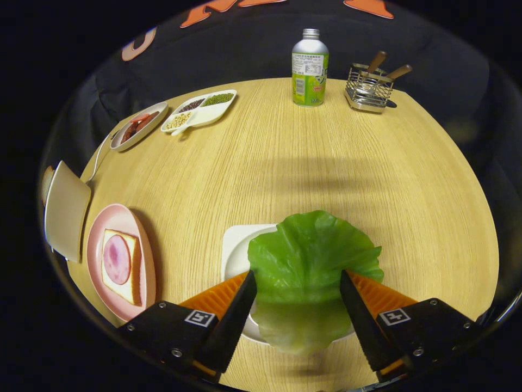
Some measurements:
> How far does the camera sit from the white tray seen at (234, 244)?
It's roughly 166 mm from the lens.
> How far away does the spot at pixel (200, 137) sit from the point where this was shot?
It's about 295 mm away.
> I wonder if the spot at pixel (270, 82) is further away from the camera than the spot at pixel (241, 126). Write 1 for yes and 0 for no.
1
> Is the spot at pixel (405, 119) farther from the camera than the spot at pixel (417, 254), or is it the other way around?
The spot at pixel (405, 119) is more distant.
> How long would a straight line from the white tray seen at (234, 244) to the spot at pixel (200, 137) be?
Approximately 231 mm.
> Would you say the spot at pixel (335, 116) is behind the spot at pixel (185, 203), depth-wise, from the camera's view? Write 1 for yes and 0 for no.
1
